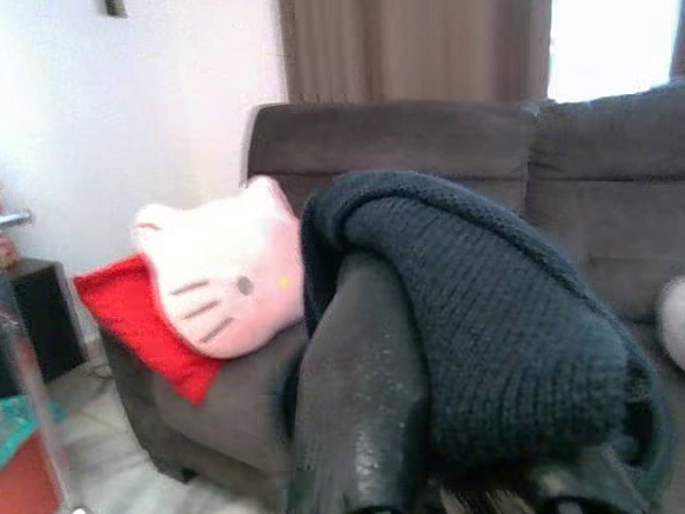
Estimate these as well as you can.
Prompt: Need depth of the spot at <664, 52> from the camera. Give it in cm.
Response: 118.0 centimeters

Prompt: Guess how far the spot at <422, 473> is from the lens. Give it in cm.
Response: 7.4 centimeters

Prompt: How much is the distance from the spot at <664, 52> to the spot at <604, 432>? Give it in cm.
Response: 144.2 centimeters

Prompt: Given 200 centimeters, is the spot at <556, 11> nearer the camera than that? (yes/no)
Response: yes

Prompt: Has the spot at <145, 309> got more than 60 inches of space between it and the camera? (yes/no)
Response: no

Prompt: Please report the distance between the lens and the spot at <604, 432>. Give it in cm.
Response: 7.0 centimeters

